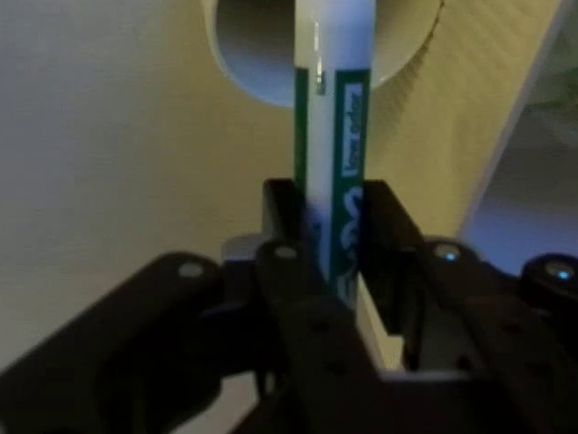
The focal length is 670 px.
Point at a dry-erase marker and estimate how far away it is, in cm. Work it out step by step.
Location: (334, 120)
Edges: (295, 147), (364, 148)
Span in pixels = √((364 - 295)² + (148 - 147)²) = 69 px
True span ≈ 1.7 cm
Distance from the camera = focal length × true span / span in pixels = 670 × 1.7 / 69 = 16.5 cm
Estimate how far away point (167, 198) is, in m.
0.429
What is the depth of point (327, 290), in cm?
11.4
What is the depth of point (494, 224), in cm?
39.5
